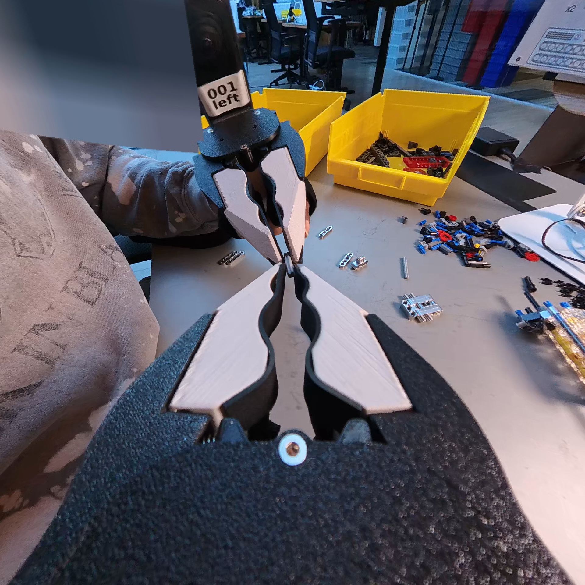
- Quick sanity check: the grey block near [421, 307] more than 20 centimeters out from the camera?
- Yes.
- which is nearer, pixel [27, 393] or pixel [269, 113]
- Pixel [27, 393].
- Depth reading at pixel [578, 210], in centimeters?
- Around 35.2 centimeters.
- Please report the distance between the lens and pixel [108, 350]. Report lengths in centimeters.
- Around 21.2 centimeters.
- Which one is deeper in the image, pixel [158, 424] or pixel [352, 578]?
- Pixel [158, 424].
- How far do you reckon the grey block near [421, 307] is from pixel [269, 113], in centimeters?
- Around 24.5 centimeters.
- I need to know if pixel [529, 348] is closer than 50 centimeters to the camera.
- Yes.
